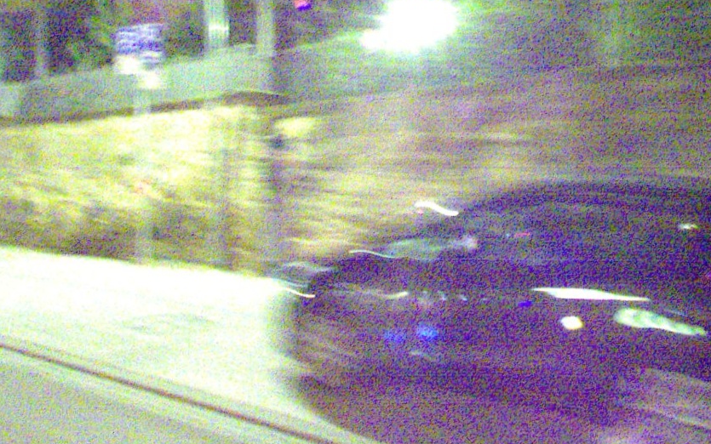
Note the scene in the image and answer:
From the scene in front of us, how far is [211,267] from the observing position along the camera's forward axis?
13080 mm

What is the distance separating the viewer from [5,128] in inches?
675

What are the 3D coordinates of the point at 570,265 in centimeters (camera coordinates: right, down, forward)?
(119, 23, 468)

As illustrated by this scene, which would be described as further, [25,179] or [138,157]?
[25,179]

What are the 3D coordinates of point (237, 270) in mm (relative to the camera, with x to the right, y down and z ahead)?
(-1674, 671, 12513)

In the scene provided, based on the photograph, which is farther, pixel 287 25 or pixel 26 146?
pixel 287 25

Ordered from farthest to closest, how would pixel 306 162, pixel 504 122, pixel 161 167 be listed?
pixel 161 167
pixel 306 162
pixel 504 122

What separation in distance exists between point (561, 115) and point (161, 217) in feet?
23.9

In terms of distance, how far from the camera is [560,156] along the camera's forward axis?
8975 millimetres

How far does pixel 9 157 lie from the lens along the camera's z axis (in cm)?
1692

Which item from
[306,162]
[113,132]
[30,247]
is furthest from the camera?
[30,247]

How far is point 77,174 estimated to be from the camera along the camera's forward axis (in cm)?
1549

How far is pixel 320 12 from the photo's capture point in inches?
1078

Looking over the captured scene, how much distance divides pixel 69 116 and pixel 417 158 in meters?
8.09

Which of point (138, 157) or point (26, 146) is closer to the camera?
point (138, 157)

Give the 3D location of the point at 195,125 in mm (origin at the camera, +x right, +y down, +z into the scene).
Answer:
(-2505, -1490, 13495)

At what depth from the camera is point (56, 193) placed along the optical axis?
52.1ft

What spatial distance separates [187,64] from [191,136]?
81.8 inches

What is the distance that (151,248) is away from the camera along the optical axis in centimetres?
1399

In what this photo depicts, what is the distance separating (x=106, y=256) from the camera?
14823 mm

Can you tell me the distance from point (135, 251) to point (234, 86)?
3.09 metres

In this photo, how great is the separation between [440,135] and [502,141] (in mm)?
937

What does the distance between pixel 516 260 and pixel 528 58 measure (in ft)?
22.0
